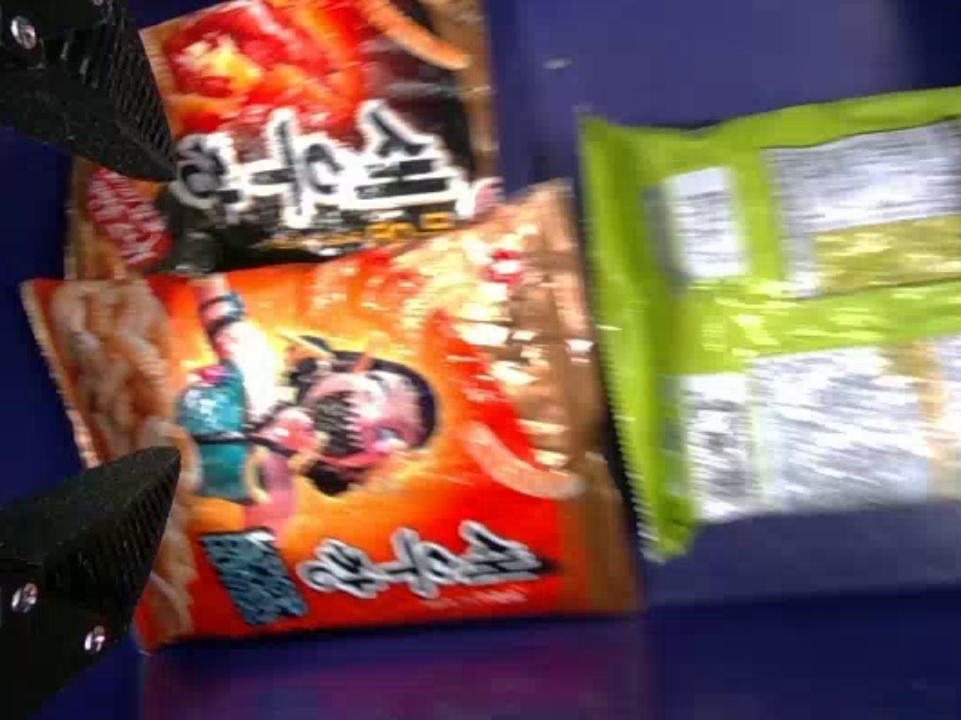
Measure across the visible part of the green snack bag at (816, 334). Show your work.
True span ≈ 14.2 cm
Edge pixels: (796, 107), (832, 509)
Span in the image = √((832 − 796)² + (509 − 107)²) = 404 px
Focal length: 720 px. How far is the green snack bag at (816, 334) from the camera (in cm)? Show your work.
Depth = focal length × true span ÷ span in the image = 720 × 14.2 ÷ 404 = 25.3 cm
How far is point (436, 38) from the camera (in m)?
0.300
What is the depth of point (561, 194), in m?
0.250
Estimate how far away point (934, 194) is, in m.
0.231
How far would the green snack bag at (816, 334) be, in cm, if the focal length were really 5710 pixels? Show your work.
Depth = focal length × true span ÷ span in the image = 5710 × 14.2 ÷ 404 = 200.7 cm
